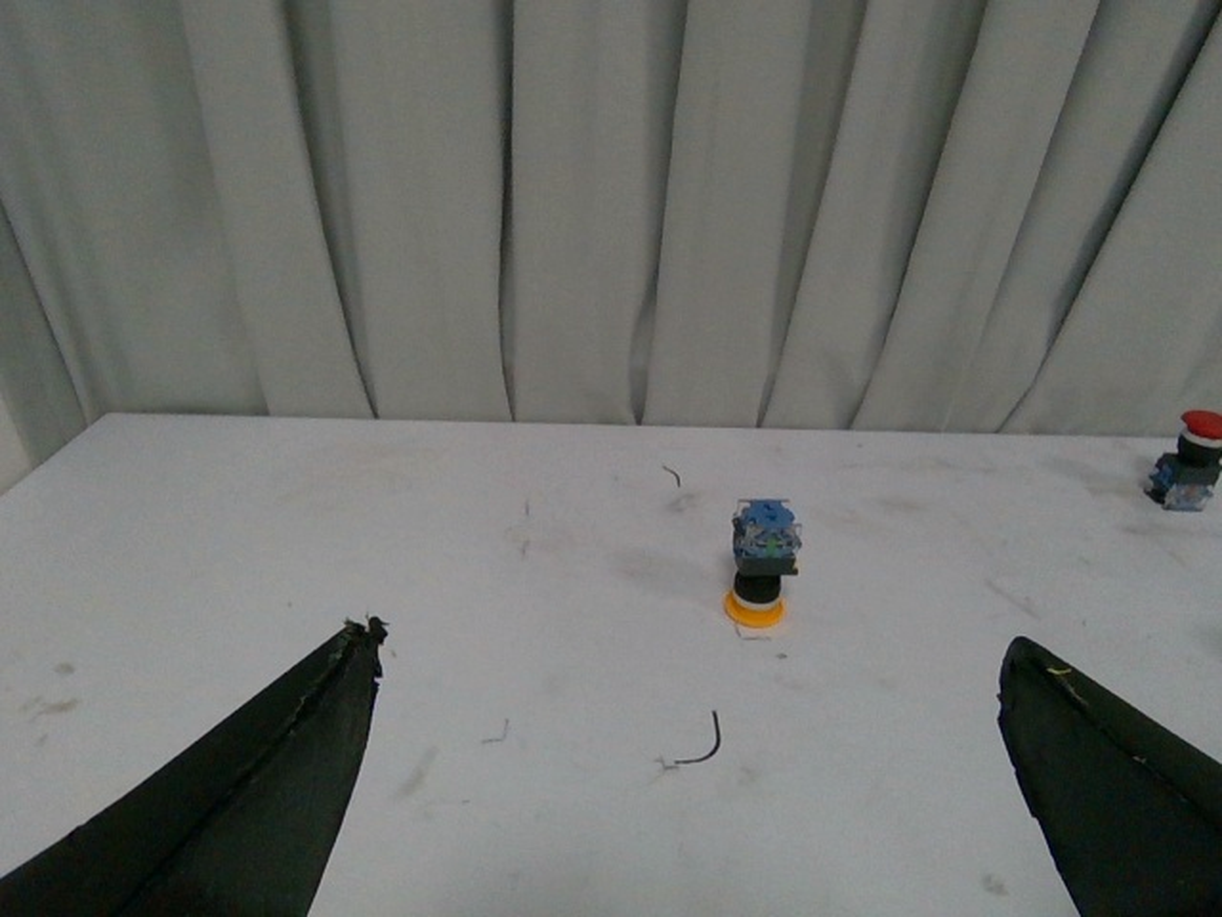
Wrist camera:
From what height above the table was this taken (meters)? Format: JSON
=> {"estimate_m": 0.33}
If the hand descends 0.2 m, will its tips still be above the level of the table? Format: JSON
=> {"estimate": true}
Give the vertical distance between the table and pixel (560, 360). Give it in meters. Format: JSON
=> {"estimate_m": 0.07}
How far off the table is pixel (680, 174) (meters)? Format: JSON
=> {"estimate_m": 0.23}
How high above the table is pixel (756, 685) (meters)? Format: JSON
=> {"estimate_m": 0.00}
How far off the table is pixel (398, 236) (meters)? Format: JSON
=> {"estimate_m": 0.18}
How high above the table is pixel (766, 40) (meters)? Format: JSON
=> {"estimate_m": 0.32}
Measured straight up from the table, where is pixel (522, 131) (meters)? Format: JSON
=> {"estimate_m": 0.25}
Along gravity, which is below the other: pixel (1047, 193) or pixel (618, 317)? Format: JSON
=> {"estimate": "pixel (618, 317)"}
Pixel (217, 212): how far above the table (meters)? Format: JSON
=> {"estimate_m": 0.19}
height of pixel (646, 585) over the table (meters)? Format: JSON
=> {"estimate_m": 0.00}
